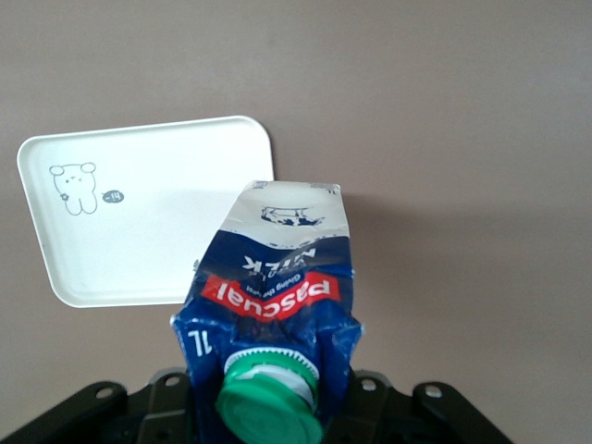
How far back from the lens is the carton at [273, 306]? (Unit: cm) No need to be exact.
Approximately 13cm.
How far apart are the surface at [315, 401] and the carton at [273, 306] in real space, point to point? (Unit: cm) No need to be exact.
Approximately 3cm.
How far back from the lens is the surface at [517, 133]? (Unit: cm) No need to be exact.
Approximately 39cm.
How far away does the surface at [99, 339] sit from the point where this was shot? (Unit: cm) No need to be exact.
Approximately 49cm.
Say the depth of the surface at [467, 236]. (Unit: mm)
Approximately 421mm.
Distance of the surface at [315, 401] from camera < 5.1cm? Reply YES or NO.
NO.
